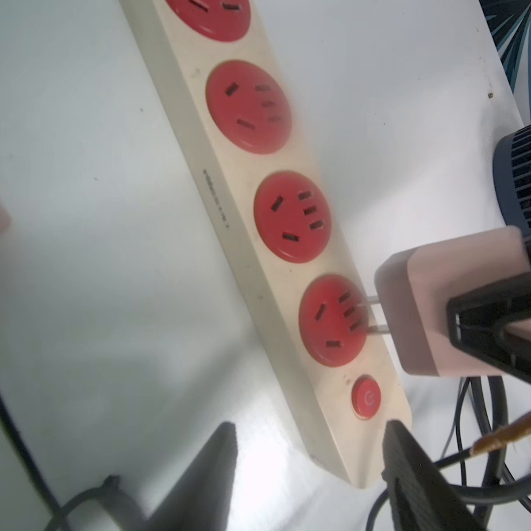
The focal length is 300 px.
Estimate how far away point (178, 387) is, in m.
0.118
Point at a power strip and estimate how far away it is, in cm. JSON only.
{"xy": [202, 41], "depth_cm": 11.5}
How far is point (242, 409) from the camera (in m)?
0.130
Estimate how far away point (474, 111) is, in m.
0.302
